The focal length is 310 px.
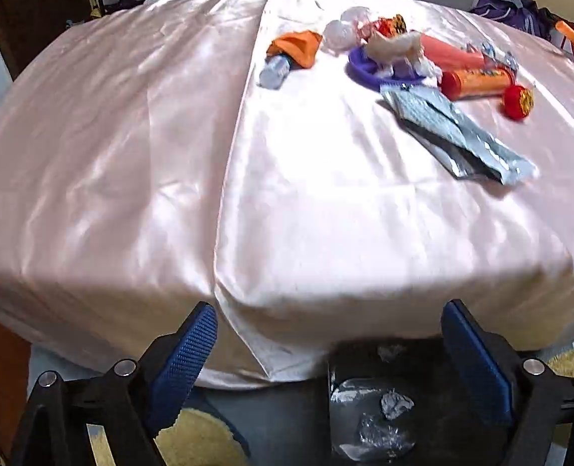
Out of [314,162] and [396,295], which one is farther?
[314,162]

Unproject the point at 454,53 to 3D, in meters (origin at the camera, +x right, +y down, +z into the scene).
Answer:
(0.176, -0.197, 0.258)

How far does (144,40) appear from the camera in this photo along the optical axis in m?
0.319

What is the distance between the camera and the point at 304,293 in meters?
0.159

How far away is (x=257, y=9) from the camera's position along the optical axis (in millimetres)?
346

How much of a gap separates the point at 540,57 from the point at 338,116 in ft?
1.538

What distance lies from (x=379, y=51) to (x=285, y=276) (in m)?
0.209

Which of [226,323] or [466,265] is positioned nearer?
[466,265]

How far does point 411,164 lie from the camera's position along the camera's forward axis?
196 mm

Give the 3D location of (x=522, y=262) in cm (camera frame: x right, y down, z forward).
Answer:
(15.0, 2.1, 15.6)

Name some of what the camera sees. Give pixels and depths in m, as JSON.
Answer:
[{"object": "small bottle", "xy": [274, 72], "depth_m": 0.230}, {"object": "orange tube", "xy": [476, 82], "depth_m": 0.225}, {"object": "black bin", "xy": [396, 429], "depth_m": 0.396}, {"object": "pink satin tablecloth", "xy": [130, 149], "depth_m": 0.208}, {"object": "orange wrapper", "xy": [296, 46], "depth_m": 0.244}, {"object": "red round ornament", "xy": [517, 101], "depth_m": 0.214}]

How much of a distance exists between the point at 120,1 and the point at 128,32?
1766mm

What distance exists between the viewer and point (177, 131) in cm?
21.5

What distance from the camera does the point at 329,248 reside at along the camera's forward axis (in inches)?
6.51

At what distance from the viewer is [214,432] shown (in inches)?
11.57

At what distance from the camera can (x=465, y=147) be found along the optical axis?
18.4 centimetres

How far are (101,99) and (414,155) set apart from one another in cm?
29.8

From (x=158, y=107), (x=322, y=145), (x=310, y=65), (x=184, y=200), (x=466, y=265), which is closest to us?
(x=466, y=265)
